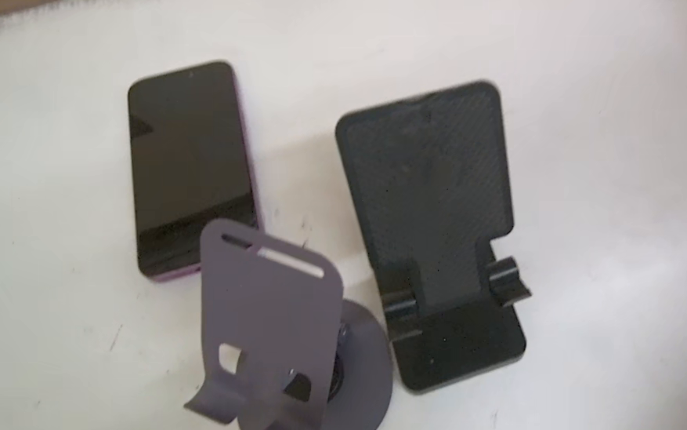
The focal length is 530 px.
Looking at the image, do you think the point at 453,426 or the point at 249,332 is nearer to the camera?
the point at 249,332

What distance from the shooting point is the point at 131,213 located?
0.36 meters

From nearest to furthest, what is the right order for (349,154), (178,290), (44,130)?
1. (349,154)
2. (178,290)
3. (44,130)

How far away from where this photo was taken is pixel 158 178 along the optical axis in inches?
14.36

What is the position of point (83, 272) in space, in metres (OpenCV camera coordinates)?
(-0.145, 0.033, 0.347)

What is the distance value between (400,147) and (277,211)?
14.6 centimetres

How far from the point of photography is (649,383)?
245 mm

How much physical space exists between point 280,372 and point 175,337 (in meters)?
0.11

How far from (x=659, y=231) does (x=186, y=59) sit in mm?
349

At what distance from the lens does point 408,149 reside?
214mm

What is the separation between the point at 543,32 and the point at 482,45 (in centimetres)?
4.8

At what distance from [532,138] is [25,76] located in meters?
0.36

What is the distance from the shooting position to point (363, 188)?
0.22 metres

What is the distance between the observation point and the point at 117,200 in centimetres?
37.0

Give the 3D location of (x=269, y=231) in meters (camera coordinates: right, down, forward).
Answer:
(-0.041, 0.010, 0.338)

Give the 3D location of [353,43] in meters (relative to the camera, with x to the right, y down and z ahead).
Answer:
(0.012, -0.118, 0.406)

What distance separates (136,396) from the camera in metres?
0.30

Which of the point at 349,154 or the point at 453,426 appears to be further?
the point at 453,426

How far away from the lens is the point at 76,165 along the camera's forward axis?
0.39 meters

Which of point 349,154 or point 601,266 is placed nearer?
point 349,154

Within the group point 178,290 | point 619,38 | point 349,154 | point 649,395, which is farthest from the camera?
point 619,38

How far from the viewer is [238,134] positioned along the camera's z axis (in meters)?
0.37

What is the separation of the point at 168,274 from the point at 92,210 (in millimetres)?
74
